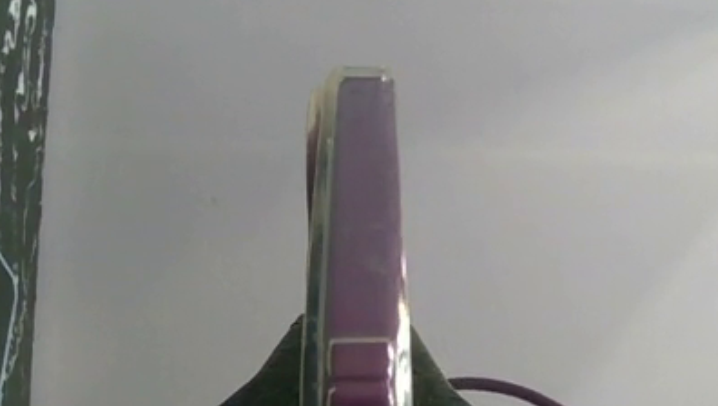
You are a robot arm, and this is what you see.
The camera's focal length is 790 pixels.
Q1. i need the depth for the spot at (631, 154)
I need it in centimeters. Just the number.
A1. 81.8

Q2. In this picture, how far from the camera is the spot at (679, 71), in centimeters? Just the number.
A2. 84.3

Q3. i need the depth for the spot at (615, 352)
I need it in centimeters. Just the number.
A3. 77.1

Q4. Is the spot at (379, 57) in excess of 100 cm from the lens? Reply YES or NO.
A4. NO

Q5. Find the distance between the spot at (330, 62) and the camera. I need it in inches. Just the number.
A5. 32.3

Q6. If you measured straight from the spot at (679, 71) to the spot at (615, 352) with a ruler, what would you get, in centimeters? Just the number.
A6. 31.1

